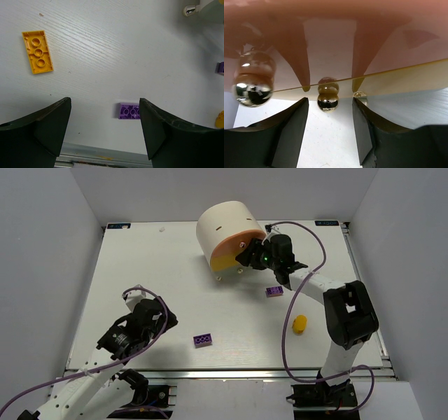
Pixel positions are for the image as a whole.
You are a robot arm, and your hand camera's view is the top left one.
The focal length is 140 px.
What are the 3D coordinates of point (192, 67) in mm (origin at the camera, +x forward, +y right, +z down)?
(369, 224, -49)

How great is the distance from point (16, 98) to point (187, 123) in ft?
0.820

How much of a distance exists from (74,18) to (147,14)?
6.33 inches

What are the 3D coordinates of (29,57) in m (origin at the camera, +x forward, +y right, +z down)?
(0.211, -0.123, -0.043)

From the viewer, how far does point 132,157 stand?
336 mm

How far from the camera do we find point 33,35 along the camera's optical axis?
209 millimetres

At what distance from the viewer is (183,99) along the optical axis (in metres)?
0.372

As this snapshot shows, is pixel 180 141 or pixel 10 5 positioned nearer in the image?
pixel 180 141

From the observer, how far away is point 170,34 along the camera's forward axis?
0.329m

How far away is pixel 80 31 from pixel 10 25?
109 millimetres

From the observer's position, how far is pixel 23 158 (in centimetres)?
7.2

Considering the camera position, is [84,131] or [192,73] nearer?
[84,131]

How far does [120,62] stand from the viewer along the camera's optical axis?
29.0cm

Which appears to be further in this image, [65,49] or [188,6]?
[188,6]

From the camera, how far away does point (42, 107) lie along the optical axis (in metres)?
0.245

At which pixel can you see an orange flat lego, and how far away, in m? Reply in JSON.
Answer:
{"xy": [37, 52], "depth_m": 0.216}

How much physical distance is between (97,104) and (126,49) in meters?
0.132

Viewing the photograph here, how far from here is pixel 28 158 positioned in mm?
75
